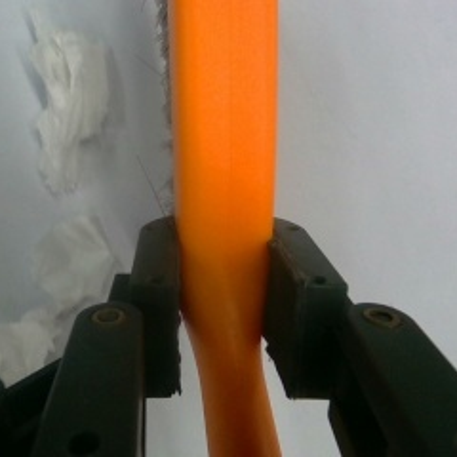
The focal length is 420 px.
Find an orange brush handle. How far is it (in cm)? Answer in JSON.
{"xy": [223, 31], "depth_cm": 8.2}
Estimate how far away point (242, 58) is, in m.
0.083
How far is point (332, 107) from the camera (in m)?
0.189
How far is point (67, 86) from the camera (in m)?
0.151
